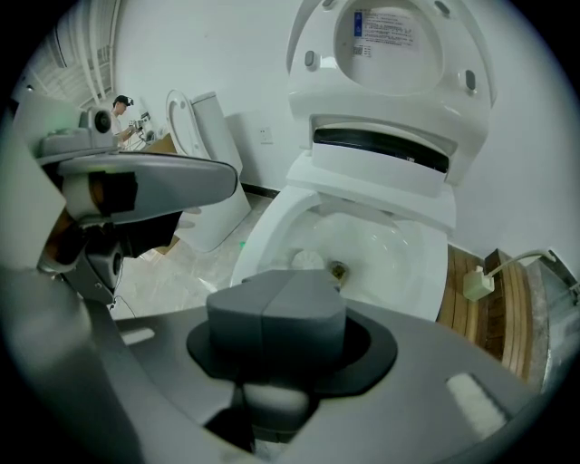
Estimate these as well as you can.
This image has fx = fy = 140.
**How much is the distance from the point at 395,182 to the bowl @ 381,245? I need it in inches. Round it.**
~7 in.

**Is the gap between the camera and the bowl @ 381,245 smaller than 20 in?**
Yep.

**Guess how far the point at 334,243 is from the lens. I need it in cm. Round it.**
~42 cm.

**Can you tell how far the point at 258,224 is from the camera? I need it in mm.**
~288 mm.

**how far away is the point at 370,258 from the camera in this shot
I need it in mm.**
~358 mm.

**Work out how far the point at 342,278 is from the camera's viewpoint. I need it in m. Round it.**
~0.43 m.

